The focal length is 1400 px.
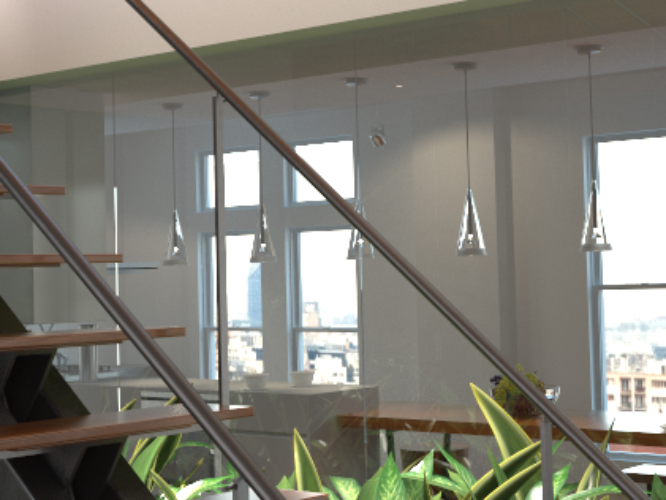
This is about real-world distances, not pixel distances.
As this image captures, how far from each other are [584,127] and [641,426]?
0.88 meters

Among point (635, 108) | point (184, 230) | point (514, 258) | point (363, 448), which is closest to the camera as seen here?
point (635, 108)

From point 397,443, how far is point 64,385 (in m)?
1.81

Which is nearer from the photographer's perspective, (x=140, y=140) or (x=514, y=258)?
(x=514, y=258)

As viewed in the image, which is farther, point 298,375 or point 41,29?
point 41,29

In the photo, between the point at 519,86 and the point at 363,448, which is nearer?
the point at 519,86

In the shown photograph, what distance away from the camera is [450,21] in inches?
173

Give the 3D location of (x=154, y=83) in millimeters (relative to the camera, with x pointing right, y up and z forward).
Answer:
(-672, 628, 5260)

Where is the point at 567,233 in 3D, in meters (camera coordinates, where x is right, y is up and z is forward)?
(0.69, 0.05, 4.13)

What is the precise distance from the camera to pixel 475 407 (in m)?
4.34

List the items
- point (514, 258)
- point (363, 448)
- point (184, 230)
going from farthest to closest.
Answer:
point (184, 230) > point (363, 448) > point (514, 258)

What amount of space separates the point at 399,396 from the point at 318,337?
383mm

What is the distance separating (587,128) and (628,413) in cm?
83

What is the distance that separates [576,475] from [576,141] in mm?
976

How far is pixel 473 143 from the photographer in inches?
171

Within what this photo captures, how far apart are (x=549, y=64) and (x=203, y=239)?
1.54 meters

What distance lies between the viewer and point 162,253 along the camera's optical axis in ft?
17.2

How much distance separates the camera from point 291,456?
15.8ft

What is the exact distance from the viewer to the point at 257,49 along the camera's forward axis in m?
4.93

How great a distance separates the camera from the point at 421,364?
4.47 meters

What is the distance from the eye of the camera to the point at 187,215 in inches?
203

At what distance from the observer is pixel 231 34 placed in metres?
4.80

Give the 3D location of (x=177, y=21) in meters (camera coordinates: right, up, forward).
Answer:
(-0.55, 0.81, 4.97)
